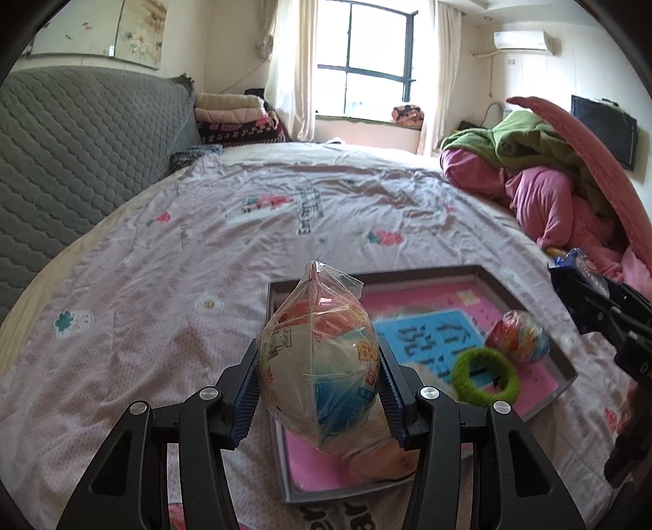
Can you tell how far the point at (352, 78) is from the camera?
256.6 centimetres.
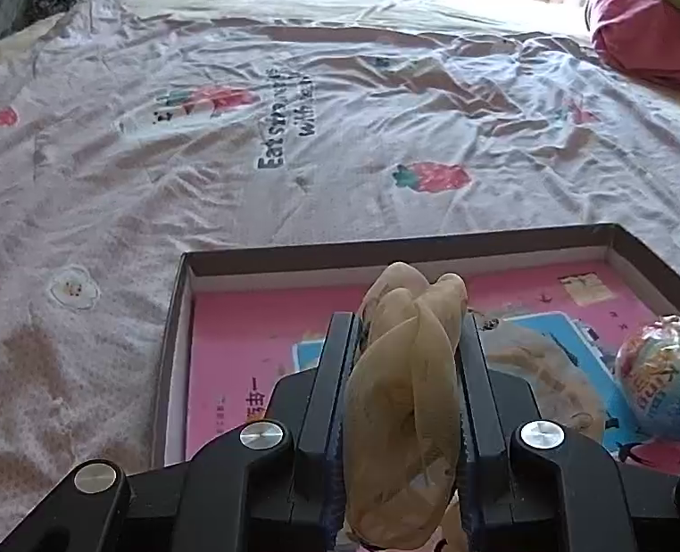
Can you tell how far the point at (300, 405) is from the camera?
9.4 centimetres.
